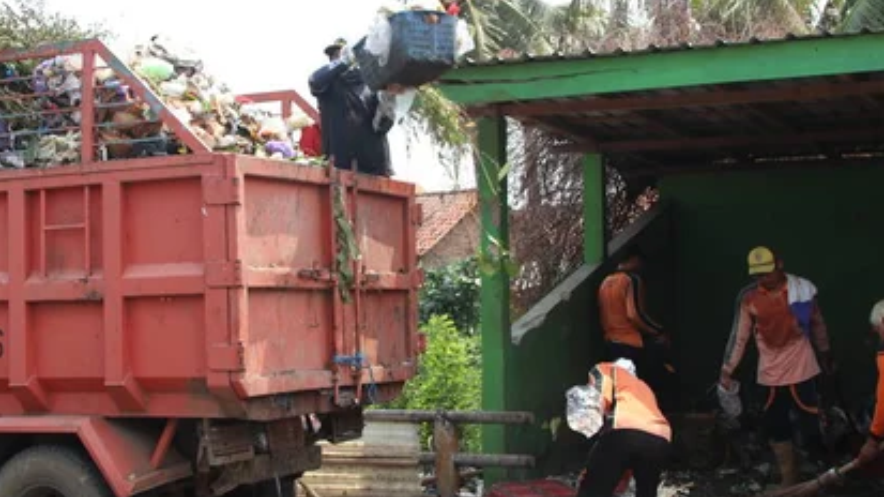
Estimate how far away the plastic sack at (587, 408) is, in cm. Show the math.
Opposite edges: (586, 385), (586, 437)
Actual span ≈ 26.3 cm
Span in the image = 437 − 385 = 52 px
Focal length ≈ 1240 px
Depth = focal length × actual span ÷ span in the image = 1240 × 26.3 ÷ 52 = 627.2 cm
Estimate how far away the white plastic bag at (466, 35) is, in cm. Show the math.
Opposite edges: (462, 18), (463, 57)
Actual span ≈ 21.8 cm
Span in the image = √((463 − 462)² + (57 − 18)²) = 39 px
Depth = focal length × actual span ÷ span in the image = 1240 × 21.8 ÷ 39 = 693.1 cm
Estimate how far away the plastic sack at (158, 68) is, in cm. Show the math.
Opposite edges: (137, 69), (175, 69)
Actual span ≈ 20.2 cm
Span in the image = 175 − 137 = 38 px
Depth = focal length × actual span ÷ span in the image = 1240 × 20.2 ÷ 38 = 659.2 cm
